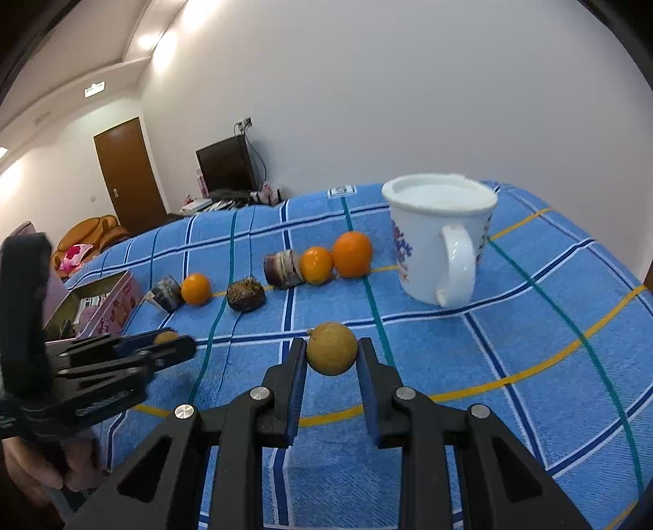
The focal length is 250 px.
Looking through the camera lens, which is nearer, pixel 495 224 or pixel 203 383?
pixel 203 383

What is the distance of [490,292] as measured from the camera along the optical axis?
0.202 meters

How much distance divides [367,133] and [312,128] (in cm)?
36.5

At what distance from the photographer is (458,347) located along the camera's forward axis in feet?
0.562

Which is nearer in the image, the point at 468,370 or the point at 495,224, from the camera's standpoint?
the point at 468,370

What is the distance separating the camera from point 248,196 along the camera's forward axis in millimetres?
1687

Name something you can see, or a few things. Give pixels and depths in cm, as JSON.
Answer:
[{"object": "white enamel mug", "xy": [439, 244], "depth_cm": 17.2}]

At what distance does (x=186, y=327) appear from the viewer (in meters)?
0.234

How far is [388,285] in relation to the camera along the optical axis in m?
0.248

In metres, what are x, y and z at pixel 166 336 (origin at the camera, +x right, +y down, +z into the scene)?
(-0.130, 0.044, 0.166)

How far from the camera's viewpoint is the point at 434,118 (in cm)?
83.4

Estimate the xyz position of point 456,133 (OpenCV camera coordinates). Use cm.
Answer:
(52.8, -61.7, 81.8)

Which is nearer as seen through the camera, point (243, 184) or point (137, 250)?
point (137, 250)

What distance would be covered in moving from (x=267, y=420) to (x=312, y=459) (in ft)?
0.256

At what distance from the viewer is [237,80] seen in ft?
4.295

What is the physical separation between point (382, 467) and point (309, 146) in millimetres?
1525

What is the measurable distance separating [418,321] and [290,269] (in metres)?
0.134

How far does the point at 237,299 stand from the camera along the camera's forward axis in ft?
0.780
